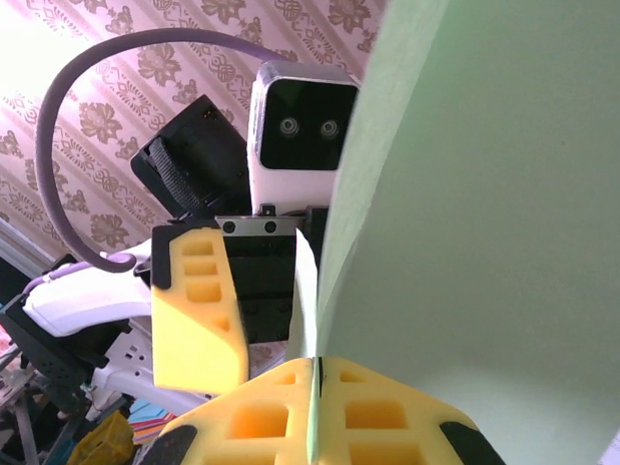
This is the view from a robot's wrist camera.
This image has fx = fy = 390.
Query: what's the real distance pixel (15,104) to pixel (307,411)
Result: about 81.2 centimeters
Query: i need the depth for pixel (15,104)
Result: about 65.8 centimeters
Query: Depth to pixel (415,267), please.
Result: about 14.0 centimeters
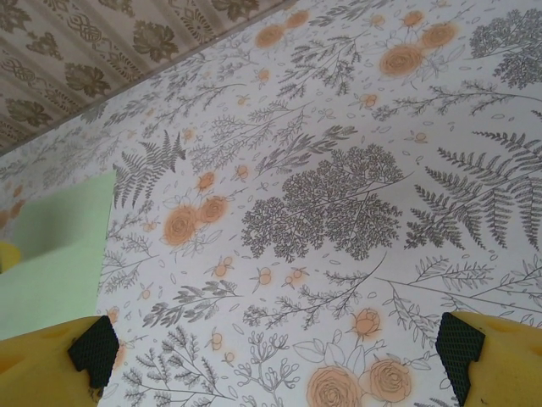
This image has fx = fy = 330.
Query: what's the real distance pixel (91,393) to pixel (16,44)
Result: about 58.2 centimeters
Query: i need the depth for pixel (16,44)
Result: about 47.5 centimeters
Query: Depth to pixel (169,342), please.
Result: about 30.4 centimeters
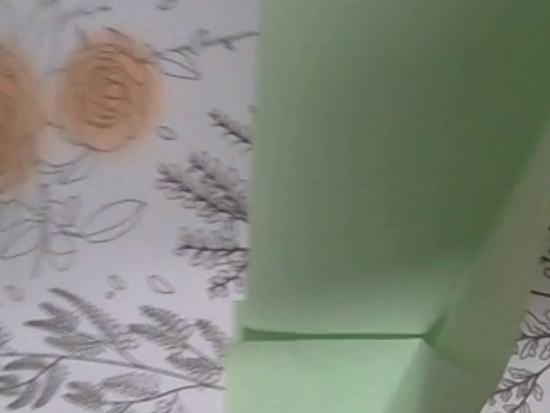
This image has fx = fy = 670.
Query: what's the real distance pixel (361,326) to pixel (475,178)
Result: about 4.0 centimeters
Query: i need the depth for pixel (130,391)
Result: about 17.4 centimeters
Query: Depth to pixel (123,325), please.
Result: about 17.3 centimeters
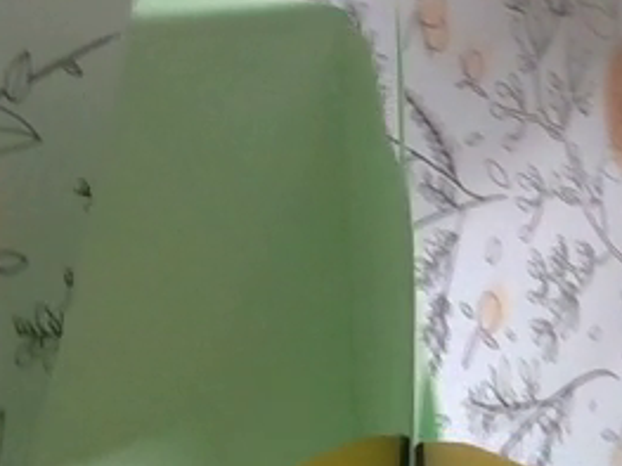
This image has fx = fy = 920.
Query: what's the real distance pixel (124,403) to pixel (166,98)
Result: about 4.3 centimeters
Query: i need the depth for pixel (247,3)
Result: about 14.4 centimeters
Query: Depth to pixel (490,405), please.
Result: about 20.9 centimeters
